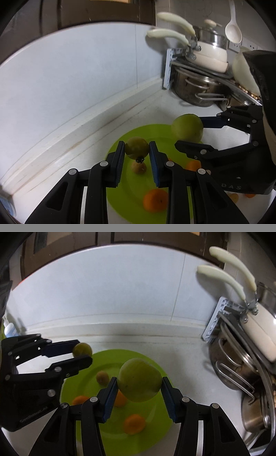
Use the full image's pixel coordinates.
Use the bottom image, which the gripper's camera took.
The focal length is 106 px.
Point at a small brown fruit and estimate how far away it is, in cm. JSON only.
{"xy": [102, 377], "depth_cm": 18.8}
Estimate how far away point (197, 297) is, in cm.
23.4
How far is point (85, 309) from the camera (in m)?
0.251
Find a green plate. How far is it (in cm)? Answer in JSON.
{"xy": [103, 357], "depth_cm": 23.0}
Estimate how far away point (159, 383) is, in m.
0.104
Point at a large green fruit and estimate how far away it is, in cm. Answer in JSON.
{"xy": [140, 382], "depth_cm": 9.5}
